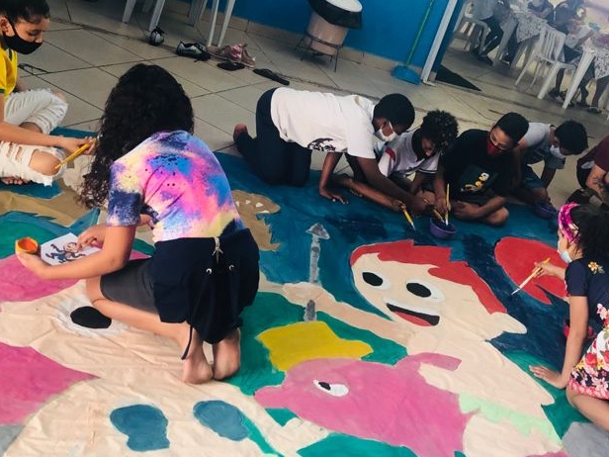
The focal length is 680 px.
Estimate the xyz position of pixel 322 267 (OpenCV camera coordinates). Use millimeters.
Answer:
(80, 163, 2848)

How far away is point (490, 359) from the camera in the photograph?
2600mm

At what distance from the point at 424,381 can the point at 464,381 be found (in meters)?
0.17

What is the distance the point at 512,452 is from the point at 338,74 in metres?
4.43

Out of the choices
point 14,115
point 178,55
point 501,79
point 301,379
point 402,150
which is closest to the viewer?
point 301,379

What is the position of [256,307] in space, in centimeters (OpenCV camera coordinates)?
(-17, 28, 248)

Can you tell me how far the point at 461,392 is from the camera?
2.36m

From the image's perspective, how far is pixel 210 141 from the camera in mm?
3657

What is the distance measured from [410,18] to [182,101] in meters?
5.23

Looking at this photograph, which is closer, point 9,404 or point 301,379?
point 9,404

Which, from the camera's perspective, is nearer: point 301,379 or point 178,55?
point 301,379

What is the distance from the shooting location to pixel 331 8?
5.80m

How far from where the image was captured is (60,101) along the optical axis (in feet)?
10.1

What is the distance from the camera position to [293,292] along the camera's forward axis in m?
2.62

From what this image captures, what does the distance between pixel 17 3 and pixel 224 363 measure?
1.42 meters

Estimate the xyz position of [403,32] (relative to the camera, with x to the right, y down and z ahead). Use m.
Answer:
(1.01, -1.99, 6.78)

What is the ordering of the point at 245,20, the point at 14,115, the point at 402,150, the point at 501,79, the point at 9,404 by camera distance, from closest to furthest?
the point at 9,404
the point at 14,115
the point at 402,150
the point at 245,20
the point at 501,79

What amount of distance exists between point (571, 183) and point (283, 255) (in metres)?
3.16

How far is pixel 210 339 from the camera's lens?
2.02 meters

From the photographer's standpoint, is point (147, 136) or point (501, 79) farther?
point (501, 79)

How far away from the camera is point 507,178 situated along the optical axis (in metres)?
3.90

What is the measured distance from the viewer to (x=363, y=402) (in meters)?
2.16

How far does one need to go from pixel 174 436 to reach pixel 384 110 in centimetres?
183
